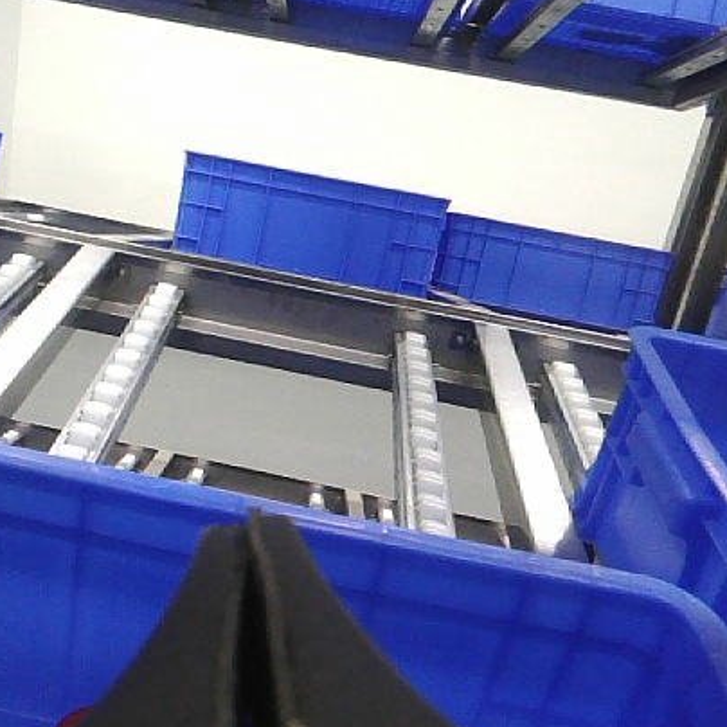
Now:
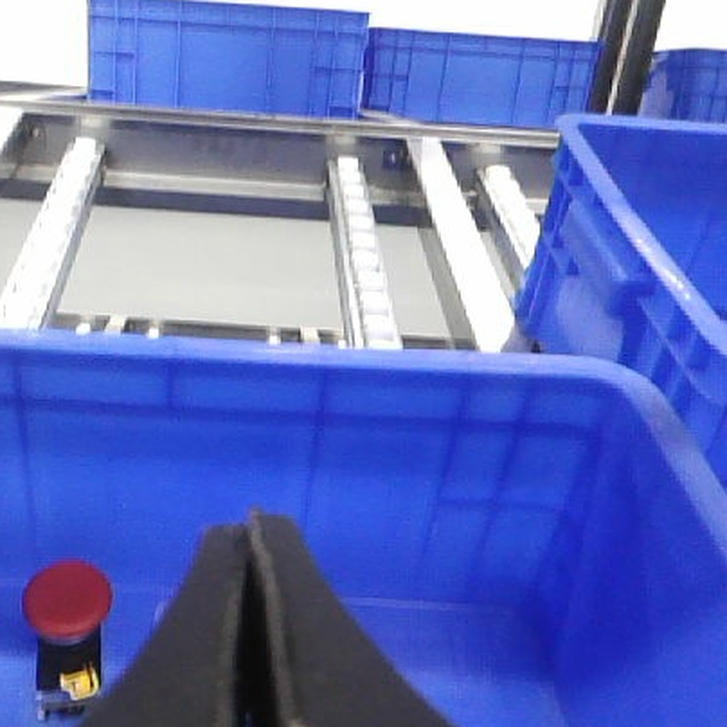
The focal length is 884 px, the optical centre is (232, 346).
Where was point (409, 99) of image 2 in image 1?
[479, 283]
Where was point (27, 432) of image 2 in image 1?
[82, 567]
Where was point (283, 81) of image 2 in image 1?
[359, 252]
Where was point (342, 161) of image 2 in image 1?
[410, 335]
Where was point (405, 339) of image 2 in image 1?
[457, 518]
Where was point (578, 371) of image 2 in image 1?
[641, 590]
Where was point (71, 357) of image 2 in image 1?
[138, 499]
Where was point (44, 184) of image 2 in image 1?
[121, 320]
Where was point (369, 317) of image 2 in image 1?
[424, 495]
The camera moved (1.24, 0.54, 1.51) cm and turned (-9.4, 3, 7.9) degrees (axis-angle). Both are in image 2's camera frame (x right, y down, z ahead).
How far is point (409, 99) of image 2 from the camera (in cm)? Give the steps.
Same point in image 1: (479, 283)
Lens distortion: small
Without the rotation = (479, 283) rotated by (9.4, -3, -7.9) degrees = (415, 105)
Shift in x = 415 − 409 = 6 px, too small to triangulate
Estimated depth ≈ 170.8 cm
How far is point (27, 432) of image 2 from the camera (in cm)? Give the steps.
Same point in image 1: (82, 567)
Lens distortion: small
Without the rotation = (82, 567) rotated by (9.4, -3, -7.9) degrees = (60, 441)
Shift in x = 60 − 27 = 33 px
Pixels from centre = 60 − 232 = -172 px
Depth = (focal length × move right − pixels from centre × move ahead) / shift = (884 × 1.24 − (-172) × 1.51) / 33 = (1096.16 − (-259.72)) / 33 = 1355.88 / 33 = 41.1 cm
